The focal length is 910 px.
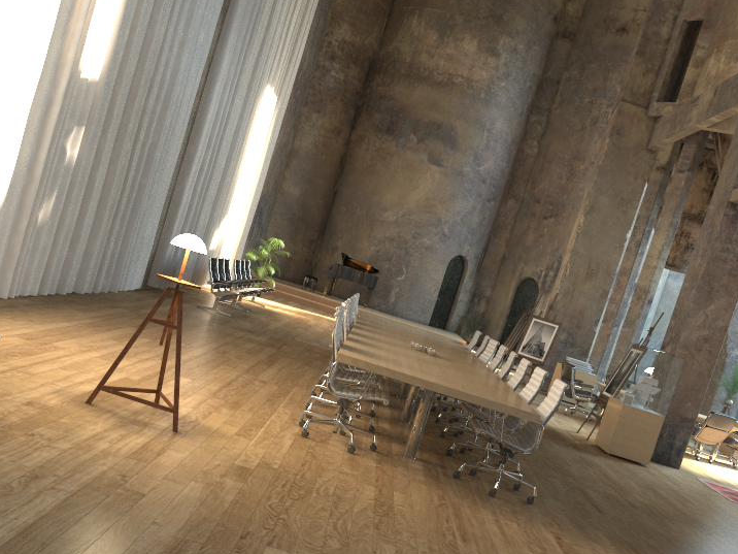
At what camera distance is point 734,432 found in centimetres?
1628

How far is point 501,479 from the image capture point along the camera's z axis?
7.89 meters

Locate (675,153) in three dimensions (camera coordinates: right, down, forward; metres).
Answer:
(7.00, -2.81, 20.82)

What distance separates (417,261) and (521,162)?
15.9ft

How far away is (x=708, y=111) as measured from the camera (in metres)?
16.1

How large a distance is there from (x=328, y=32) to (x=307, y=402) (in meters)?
19.9

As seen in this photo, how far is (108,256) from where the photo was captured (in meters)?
11.9

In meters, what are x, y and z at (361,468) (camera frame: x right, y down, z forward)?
(-0.06, 1.42, 6.61)

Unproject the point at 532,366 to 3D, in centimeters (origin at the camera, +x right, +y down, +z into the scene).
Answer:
(328, 180, 1799)

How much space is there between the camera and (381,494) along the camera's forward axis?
601cm

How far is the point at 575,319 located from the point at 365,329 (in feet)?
35.0

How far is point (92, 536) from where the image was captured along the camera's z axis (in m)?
3.77

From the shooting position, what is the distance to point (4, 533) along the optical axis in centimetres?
354

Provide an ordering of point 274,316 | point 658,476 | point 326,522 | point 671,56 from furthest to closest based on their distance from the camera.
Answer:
point 671,56 > point 274,316 > point 658,476 > point 326,522

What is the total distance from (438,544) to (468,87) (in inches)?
879

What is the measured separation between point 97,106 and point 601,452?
7647 mm

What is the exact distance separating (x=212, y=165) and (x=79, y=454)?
469 inches

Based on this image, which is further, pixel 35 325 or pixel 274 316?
pixel 274 316

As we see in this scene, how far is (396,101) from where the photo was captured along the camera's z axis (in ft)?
87.8

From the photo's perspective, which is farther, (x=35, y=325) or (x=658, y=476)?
(x=658, y=476)

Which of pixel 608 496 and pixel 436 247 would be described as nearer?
pixel 608 496

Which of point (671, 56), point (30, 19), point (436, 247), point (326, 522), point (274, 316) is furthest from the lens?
point (436, 247)

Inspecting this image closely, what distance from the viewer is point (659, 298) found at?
2773 centimetres
